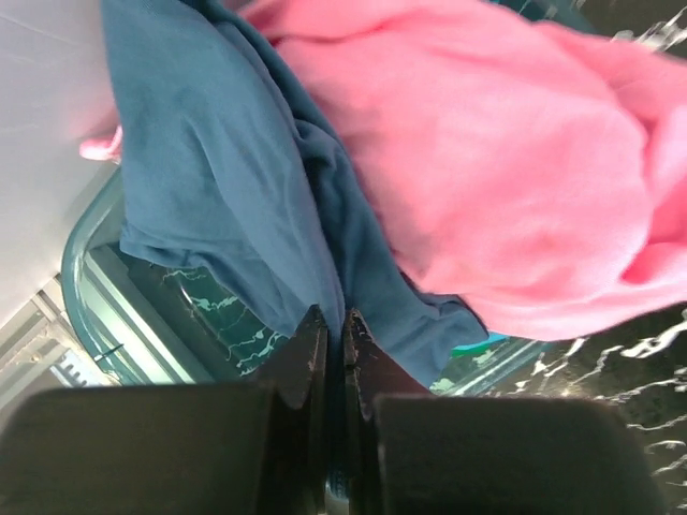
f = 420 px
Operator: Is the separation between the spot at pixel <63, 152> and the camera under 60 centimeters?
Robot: Yes
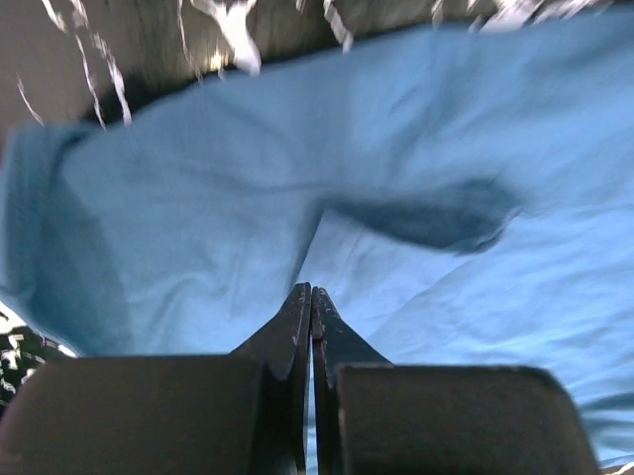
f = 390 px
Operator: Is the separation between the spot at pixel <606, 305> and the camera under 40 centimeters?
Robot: Yes
